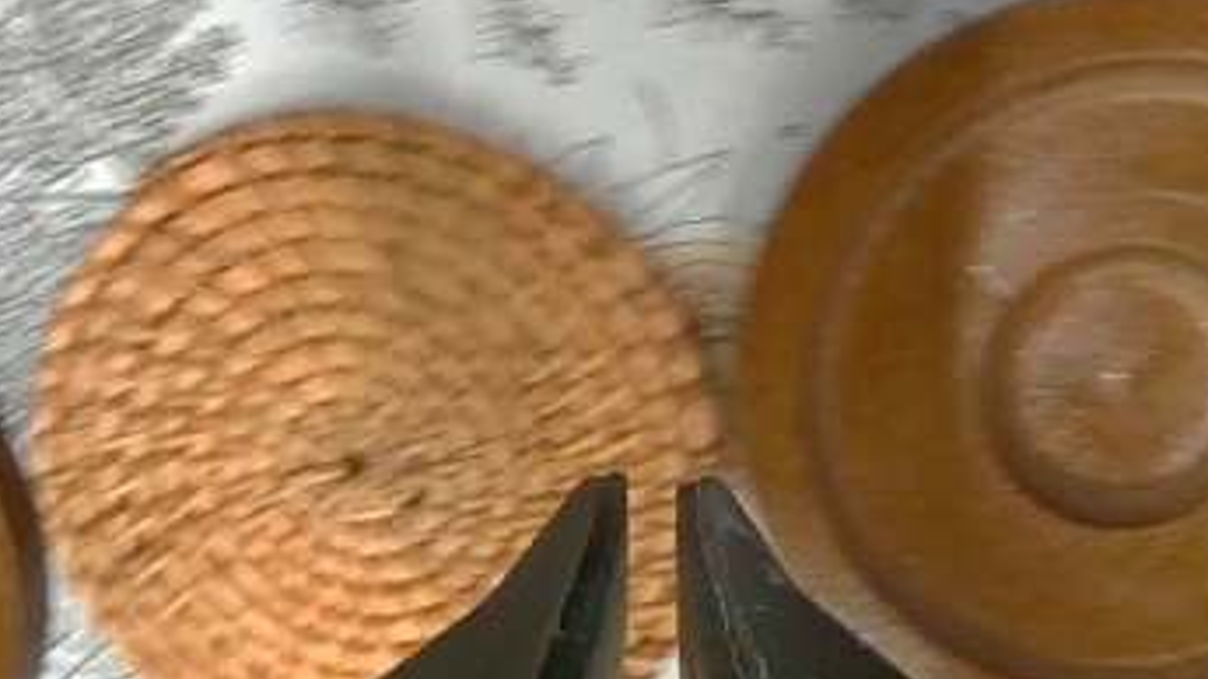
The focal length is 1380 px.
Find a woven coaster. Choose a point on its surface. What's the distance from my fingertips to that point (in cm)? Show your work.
Where the fingertips would meet: at (650, 509), depth ~ 14.9 cm
Woven coaster: at (351, 341), depth ~ 20.2 cm
Ahead = object depth - fingertip depth = 20.2 - 14.9 = 5.3 cm
Right of the fingertips ~ -4.4 cm
Down from the fingertips ~ -1.8 cm
Distance = sqrt(ahead**2 + right**2 + down**2) = sqrt(5.3**2 + (-4.4)**2 + (-1.8)**2) = 7.1 cm
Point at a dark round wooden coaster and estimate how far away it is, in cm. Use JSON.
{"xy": [1146, 372], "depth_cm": 19.1}
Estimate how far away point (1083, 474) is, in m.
0.195
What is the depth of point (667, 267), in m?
0.201
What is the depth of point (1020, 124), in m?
0.182
